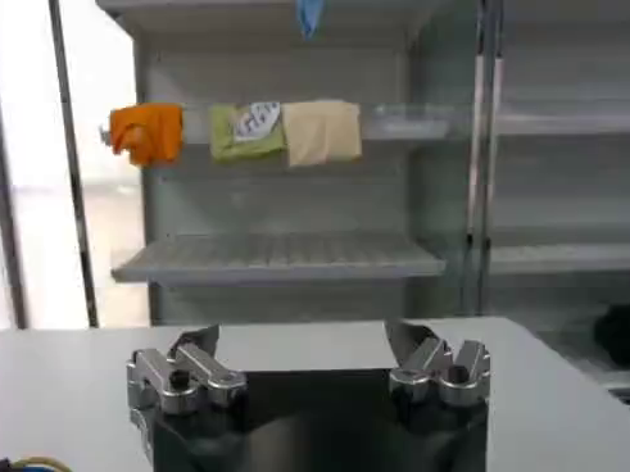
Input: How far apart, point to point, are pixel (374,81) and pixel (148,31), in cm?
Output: 74.2
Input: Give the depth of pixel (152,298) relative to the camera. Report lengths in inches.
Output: 58.6
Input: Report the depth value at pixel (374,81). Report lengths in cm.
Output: 144.2
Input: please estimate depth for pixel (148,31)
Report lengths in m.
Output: 1.314
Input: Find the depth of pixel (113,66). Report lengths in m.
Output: 1.572
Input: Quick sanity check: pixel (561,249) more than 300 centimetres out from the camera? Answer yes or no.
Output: No
